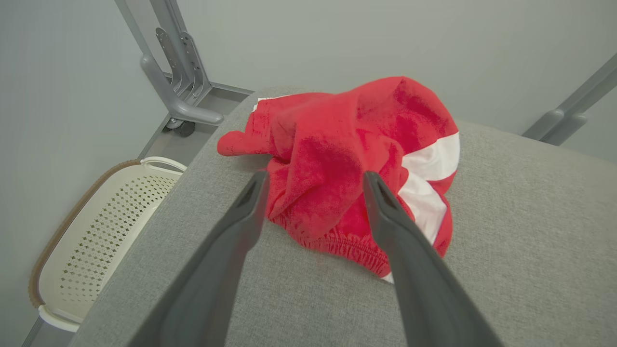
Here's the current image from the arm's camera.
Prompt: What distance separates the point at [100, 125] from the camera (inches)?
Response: 16.9 inches or so.

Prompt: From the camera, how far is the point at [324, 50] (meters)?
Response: 0.530 meters, roughly.

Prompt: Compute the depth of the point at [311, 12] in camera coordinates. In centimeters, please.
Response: About 46.8 centimeters from the camera.

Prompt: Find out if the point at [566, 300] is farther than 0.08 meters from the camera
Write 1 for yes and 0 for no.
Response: 1

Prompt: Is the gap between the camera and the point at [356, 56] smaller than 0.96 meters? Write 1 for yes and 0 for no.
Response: 1

